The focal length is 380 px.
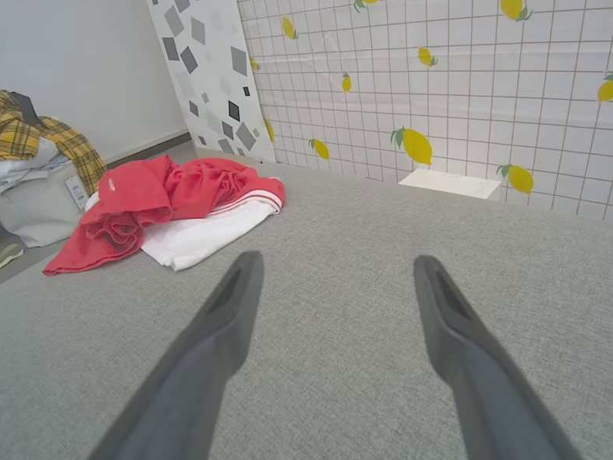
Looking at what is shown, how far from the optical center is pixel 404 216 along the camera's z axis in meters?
0.38

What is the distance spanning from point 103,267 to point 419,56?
2.517ft

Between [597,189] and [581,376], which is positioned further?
[597,189]

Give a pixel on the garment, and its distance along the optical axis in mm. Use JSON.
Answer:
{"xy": [161, 207], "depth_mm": 406}

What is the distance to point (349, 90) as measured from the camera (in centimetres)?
101.3

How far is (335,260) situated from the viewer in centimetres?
33.0

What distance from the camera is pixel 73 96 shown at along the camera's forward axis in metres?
1.69

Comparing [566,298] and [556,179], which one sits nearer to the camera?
[566,298]

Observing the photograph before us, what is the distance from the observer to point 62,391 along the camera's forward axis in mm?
275

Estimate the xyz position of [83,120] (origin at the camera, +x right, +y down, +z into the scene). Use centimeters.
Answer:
(-100.3, -49.6, 175.1)

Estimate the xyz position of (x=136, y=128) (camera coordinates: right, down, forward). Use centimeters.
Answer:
(-83.8, -50.5, 192.6)

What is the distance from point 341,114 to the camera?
1.07 m

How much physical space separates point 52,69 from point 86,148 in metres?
0.51

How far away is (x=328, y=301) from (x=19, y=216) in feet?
4.60

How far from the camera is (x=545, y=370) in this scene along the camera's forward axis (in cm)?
20.4

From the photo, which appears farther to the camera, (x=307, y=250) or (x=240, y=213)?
(x=240, y=213)

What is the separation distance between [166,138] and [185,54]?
71.6cm

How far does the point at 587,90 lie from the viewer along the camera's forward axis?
2.158ft
